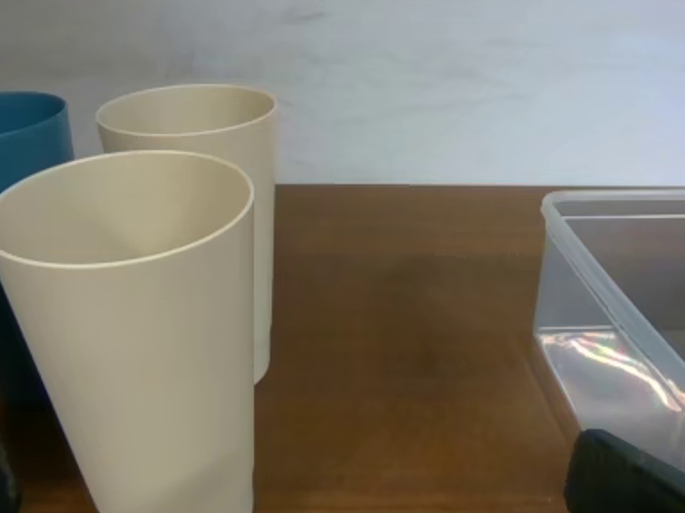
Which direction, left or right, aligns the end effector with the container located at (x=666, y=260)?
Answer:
right
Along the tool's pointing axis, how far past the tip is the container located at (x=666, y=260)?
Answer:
about 10.4 inches
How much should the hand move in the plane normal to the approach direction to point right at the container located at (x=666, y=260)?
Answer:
9.4 inches right, 3.6 inches down
